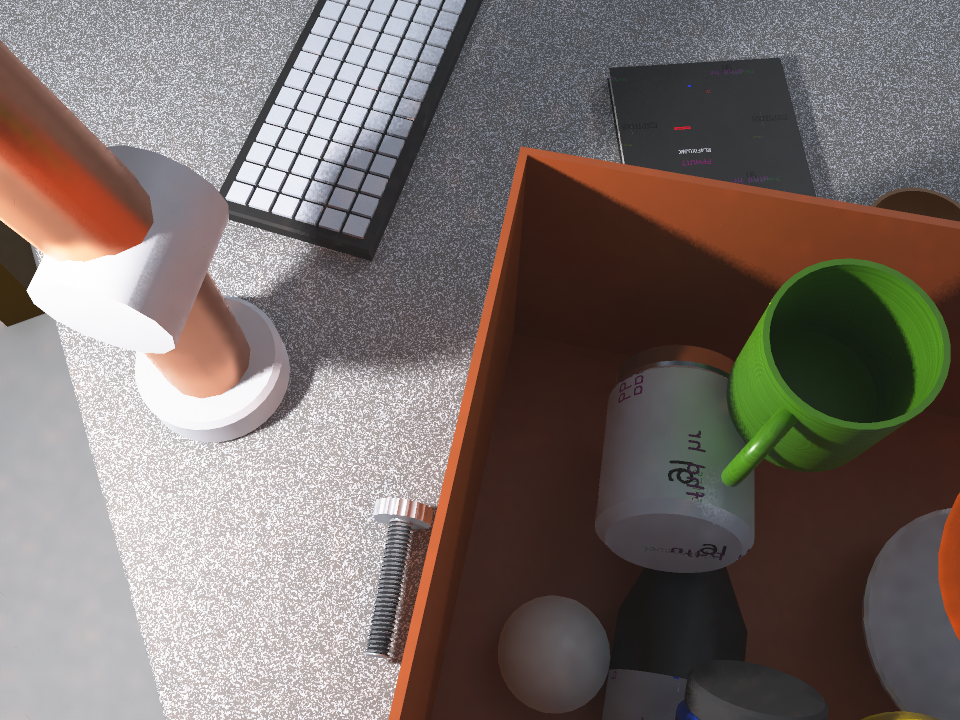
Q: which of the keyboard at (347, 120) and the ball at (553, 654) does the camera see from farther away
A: keyboard
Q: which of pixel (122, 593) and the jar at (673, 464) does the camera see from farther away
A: pixel (122, 593)
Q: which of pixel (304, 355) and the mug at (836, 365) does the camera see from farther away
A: pixel (304, 355)
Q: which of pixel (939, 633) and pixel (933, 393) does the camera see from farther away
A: pixel (939, 633)
